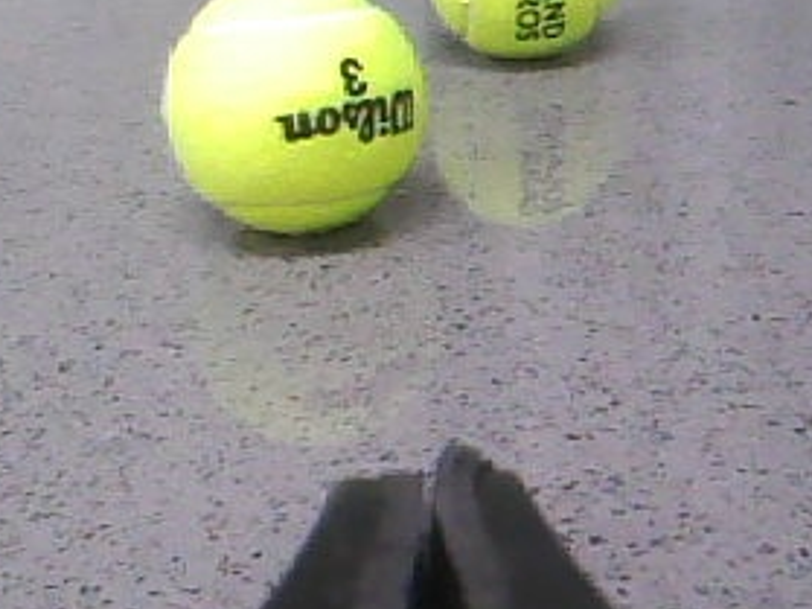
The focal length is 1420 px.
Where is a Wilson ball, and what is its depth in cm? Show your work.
Position in the image: (298, 97)
Opposite edges: (164, 103), (426, 103)
Size in pixels = 426 - 164 = 262 px
Actual size ≈ 6.7 cm
Depth = focal length × actual size / size in pixels = 1420 × 6.7 / 262 = 36.3 cm
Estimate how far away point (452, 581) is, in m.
0.10
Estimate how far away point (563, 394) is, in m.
0.30
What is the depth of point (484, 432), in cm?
29.1
